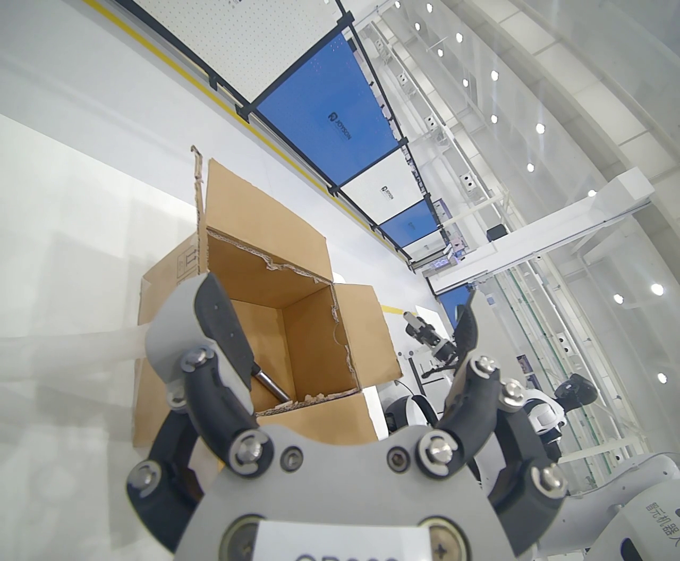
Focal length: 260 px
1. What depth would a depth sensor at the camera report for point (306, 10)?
166 cm
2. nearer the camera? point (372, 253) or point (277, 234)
point (277, 234)
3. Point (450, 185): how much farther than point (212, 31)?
469 cm
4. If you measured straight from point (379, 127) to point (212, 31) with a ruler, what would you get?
164 cm
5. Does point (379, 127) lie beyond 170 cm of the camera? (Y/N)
Y
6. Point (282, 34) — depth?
176 cm
